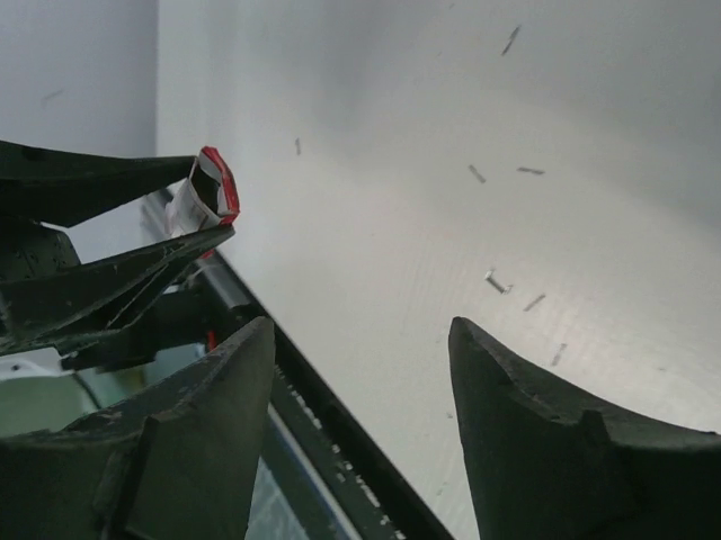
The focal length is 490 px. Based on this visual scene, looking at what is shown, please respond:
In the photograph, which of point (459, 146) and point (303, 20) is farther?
point (303, 20)

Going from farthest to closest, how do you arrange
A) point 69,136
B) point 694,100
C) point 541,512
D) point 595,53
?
point 69,136
point 595,53
point 694,100
point 541,512

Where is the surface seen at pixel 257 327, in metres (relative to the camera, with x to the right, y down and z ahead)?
(-0.027, 0.015, 0.128)

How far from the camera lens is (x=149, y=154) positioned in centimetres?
73.5

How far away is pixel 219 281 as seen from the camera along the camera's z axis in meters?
0.537

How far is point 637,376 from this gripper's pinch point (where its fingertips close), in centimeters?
11.4

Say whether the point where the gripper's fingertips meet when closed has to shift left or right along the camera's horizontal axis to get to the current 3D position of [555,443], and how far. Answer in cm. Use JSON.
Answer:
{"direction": "right", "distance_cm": 2.7}

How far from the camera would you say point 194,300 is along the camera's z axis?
1.783 ft

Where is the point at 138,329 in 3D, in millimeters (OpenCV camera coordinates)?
(-224, 60, 488)

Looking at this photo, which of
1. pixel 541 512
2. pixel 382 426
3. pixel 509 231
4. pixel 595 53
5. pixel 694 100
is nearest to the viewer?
pixel 541 512

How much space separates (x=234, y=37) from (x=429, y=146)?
273 millimetres

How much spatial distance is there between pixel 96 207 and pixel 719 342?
27.1 cm

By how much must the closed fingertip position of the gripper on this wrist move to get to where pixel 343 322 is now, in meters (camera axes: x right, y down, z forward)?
(-0.013, 0.020, 0.199)

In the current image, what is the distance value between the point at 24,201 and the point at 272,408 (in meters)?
0.316

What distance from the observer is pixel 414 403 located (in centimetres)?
29.6

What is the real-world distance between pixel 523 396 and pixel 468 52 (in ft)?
0.629

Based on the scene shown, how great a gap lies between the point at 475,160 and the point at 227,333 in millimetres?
366

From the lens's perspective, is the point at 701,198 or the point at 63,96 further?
the point at 63,96

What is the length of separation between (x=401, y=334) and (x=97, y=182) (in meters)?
0.182

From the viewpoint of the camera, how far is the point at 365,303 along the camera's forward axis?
0.324 metres

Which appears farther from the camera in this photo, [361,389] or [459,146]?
[361,389]

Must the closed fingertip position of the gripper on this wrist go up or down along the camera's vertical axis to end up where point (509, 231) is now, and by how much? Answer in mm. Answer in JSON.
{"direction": "up", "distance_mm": 35}

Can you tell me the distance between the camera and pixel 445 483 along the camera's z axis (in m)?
0.281

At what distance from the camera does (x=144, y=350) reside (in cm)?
48.7

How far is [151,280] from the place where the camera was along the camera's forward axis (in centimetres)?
24.5

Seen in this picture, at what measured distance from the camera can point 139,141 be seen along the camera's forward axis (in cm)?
72.0

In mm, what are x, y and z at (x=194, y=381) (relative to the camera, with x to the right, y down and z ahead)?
(-32, 21, 93)
